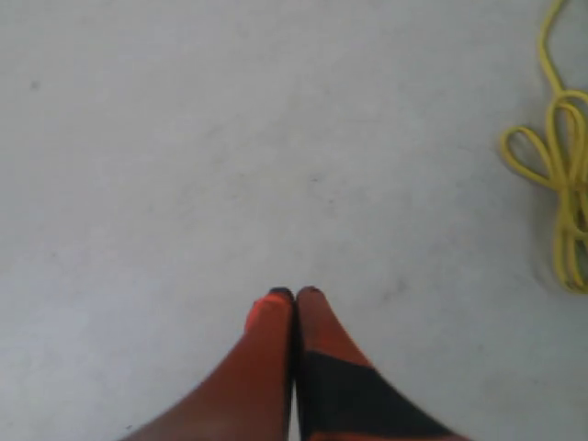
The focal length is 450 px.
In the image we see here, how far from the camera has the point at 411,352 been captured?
0.275 meters

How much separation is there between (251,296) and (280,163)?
0.282 ft

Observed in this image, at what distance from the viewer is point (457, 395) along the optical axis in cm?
27.1

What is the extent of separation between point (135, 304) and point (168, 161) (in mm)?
91

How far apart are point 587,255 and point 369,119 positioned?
0.521 ft

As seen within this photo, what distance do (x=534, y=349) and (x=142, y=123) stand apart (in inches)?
11.04

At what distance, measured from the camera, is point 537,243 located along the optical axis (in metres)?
0.285

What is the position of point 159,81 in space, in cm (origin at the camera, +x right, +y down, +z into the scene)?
(-8.7, -7.8, 29.8)

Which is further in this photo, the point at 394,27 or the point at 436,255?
the point at 394,27

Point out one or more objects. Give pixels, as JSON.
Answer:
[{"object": "yellow ethernet cable", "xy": [560, 184]}]

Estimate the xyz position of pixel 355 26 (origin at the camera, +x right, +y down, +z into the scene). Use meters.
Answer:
(0.042, -0.117, 0.305)

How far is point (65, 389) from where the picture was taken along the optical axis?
27.0cm

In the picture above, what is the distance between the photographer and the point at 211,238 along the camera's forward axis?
283 mm

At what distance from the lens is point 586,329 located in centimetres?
27.8

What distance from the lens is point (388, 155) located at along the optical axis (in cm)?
29.2

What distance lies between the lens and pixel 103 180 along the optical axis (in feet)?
0.944

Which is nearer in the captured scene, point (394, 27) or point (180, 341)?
point (180, 341)
